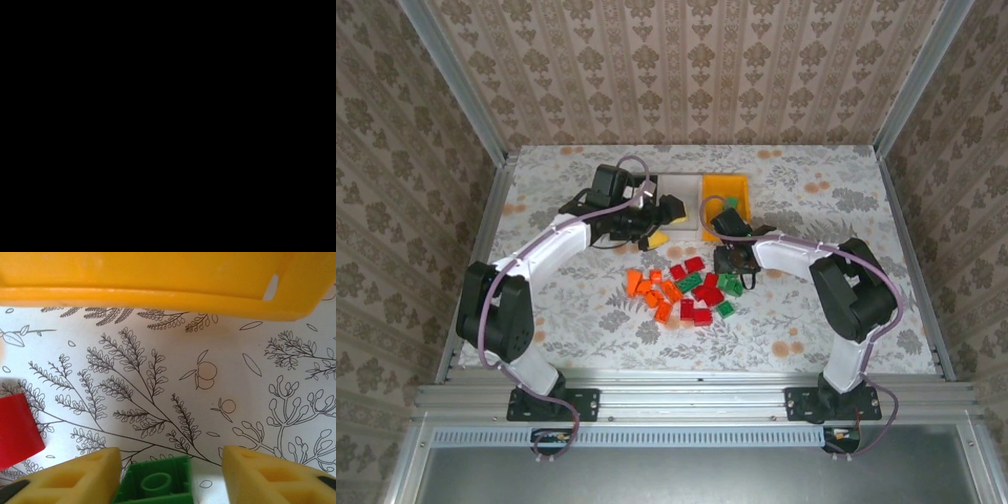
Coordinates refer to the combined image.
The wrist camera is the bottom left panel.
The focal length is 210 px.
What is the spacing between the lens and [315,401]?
0.321ft

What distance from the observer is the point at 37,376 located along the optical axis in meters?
0.104

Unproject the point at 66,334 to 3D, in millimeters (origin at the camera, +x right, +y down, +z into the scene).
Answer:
(-52, -22, 102)

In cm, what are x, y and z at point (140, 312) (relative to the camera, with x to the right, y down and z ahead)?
(-1.4, -3.2, 9.9)

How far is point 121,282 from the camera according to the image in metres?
0.065

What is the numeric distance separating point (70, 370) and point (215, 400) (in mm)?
74

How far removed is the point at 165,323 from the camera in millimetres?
99

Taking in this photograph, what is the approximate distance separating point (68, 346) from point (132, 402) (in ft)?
0.140

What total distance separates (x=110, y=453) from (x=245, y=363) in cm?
7.3

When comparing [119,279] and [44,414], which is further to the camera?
[44,414]

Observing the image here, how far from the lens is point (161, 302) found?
69 mm

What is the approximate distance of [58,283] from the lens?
66 millimetres

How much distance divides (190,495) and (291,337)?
0.083 m

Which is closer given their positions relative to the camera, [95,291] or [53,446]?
[95,291]

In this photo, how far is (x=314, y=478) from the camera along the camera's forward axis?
0.061 meters

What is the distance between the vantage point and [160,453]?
4.08 inches
